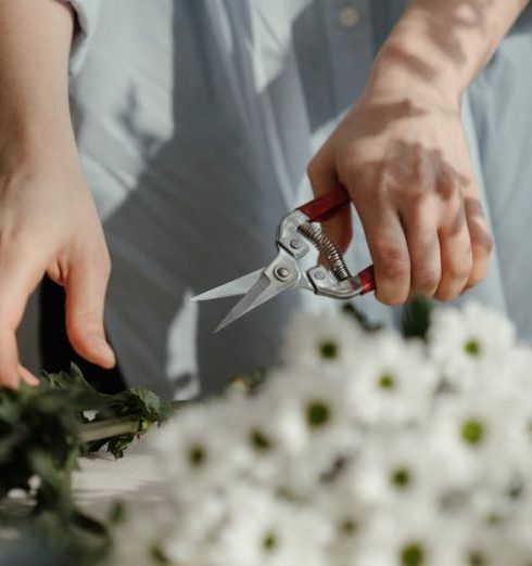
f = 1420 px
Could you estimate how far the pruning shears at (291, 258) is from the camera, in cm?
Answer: 85.3 cm
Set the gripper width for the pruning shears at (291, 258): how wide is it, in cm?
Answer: 5.3 cm
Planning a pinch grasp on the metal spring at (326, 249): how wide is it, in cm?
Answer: 1.1 cm
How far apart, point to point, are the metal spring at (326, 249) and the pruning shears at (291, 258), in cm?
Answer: 2.2 cm
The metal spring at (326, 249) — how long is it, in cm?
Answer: 4.2 cm
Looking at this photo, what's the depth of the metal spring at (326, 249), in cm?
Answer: 84.8 cm
